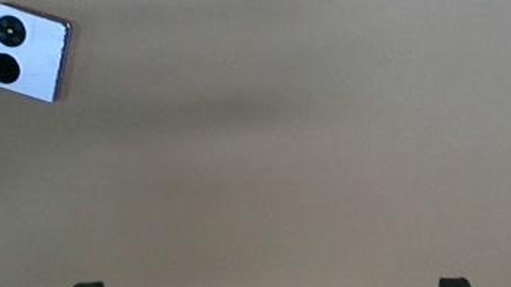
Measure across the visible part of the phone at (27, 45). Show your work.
Physical size: about 8.6 cm
Endpoints: (18, 93), (34, 11)
Size in the image = sqrt((34 - 18)^2 + (93 - 11)^2) = 84 px
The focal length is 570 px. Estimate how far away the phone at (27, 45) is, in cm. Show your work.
Distance from the camera = focal length * physical size / size in the image = 570 * 8.6 / 84 = 58.4 cm
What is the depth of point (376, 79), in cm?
56.1
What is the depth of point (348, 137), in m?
0.579
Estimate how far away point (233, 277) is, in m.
0.630
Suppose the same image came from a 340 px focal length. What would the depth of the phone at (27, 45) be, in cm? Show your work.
Distance from the camera = focal length * physical size / size in the image = 340 * 8.6 / 84 = 34.8 cm
